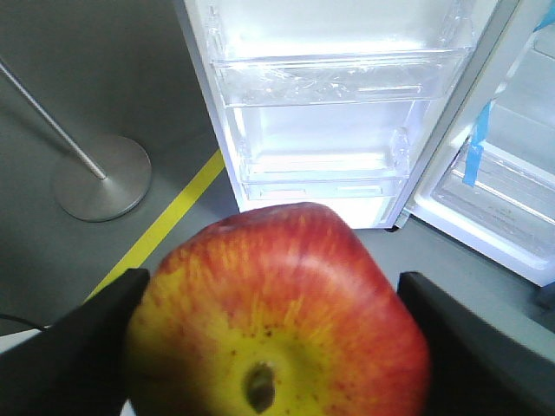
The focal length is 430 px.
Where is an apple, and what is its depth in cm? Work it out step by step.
Pixel: (270, 315)
Endpoints: (136, 309), (405, 309)
Apparent size = 405 − 136 = 269 px
True size ≈ 5.9 cm
Distance = focal length × true size ÷ apparent size = 430 × 5.9 ÷ 269 = 9.4 cm
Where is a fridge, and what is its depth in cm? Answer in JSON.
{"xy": [382, 112], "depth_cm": 66.1}
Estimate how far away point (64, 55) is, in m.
1.517
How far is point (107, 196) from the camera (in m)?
1.222
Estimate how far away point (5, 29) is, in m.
1.592
